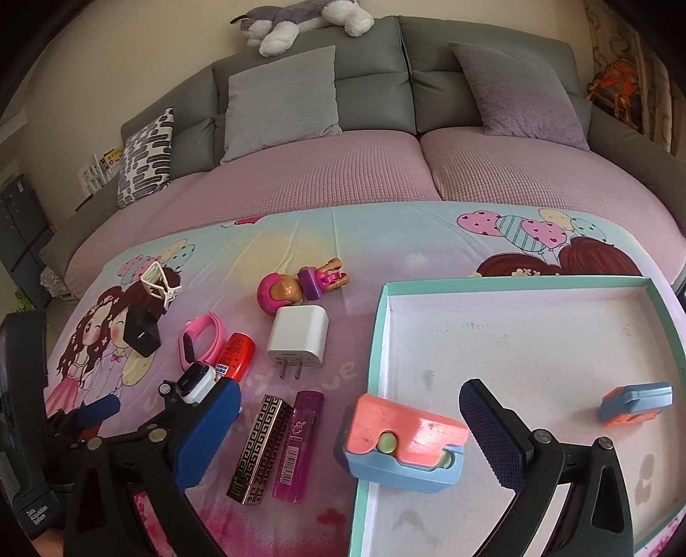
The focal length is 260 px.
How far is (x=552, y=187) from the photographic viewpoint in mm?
330

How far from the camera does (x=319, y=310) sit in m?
0.205

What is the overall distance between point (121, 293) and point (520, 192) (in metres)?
0.686

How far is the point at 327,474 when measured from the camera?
0.465 feet

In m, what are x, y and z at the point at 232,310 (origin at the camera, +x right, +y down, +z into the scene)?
(-0.118, 0.008, 0.252)

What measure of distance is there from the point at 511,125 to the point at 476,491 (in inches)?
31.85

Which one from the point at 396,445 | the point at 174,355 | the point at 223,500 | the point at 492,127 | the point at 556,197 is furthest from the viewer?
the point at 492,127

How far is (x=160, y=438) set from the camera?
0.060 m

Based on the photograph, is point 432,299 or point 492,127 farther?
point 492,127

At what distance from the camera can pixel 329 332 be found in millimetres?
216

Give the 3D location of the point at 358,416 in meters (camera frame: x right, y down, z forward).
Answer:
(0.005, 0.052, 0.113)

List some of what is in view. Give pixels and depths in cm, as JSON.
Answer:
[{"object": "box", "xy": [514, 282], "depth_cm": 17.4}, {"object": "bed", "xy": [343, 231], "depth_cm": 30.3}, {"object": "pink-and-blue toy", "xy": [401, 446], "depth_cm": 10.8}]

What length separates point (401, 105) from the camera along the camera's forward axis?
2.249ft

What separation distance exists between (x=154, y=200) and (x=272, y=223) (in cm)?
76.7

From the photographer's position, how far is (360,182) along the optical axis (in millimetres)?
419

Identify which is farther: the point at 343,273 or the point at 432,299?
the point at 343,273

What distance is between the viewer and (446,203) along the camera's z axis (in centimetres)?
31.8

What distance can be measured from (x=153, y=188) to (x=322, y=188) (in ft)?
2.917
